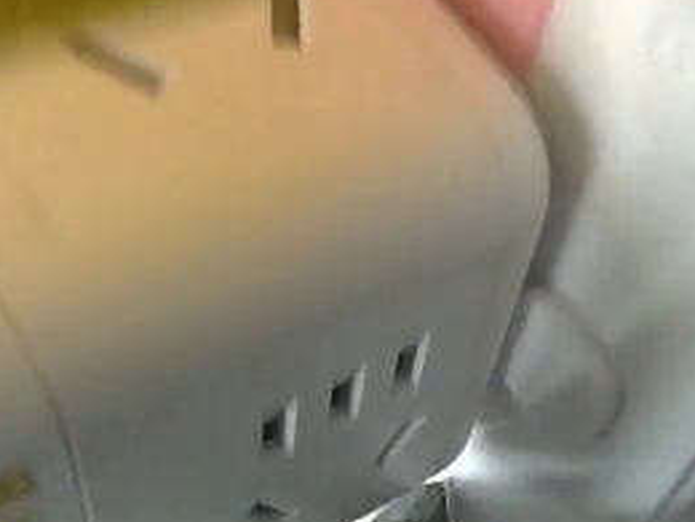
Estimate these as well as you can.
what depth is the spot at (121, 309) at
Use cm. -> 7.4
For this image, determine the depth of the spot at (295, 408). Use cm. -> 8.8
How far back from the lens is the spot at (25, 515)? Use cm. -> 7.9
Any idea how far the spot at (121, 309) is from the spot at (308, 186)? Use cm. -> 1.4
how far away is the spot at (255, 277) from the spot at (25, 515)
Use cm. -> 2.1
Q: distance between the spot at (295, 408) and the spot at (356, 196)? Use cm. -> 1.8
Camera-to-spot at (356, 196) range? Use cm. -> 7.9
